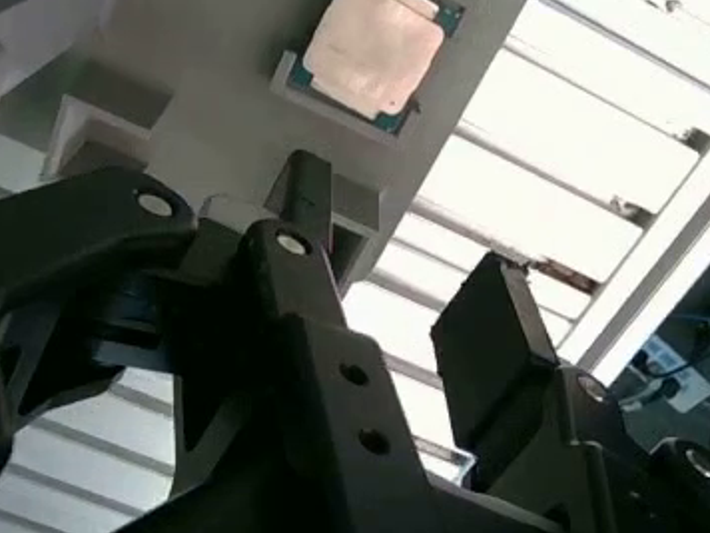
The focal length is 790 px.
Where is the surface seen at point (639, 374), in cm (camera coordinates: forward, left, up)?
(137.5, -49.5, -18.8)

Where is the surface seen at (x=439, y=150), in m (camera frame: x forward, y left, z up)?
(0.330, -0.035, 0.048)

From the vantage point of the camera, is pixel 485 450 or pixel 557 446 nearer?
pixel 557 446

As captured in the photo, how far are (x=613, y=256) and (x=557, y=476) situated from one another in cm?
27.6

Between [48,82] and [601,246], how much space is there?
9.75 inches

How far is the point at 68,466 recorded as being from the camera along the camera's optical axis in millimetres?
427

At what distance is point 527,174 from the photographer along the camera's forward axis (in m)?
0.342

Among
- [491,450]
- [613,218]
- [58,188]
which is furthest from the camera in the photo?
[613,218]

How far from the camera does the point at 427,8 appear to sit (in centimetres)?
29.0

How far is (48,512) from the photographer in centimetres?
44.5

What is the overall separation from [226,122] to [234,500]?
266 millimetres

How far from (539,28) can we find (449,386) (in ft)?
0.695

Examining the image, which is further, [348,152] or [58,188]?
[348,152]

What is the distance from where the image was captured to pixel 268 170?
335 millimetres

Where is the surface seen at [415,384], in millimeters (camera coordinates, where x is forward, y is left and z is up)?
(397, -31, -59)

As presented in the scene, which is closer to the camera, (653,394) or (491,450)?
(491,450)

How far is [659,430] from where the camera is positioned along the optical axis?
1465 millimetres

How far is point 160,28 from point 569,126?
170 millimetres

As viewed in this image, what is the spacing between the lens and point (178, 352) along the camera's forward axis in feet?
0.356

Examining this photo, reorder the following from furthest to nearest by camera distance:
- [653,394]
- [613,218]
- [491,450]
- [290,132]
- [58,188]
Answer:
[653,394], [613,218], [290,132], [491,450], [58,188]

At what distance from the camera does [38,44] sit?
0.235m

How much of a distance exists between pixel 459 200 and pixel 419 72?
2.73 inches

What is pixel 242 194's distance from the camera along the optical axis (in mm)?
340
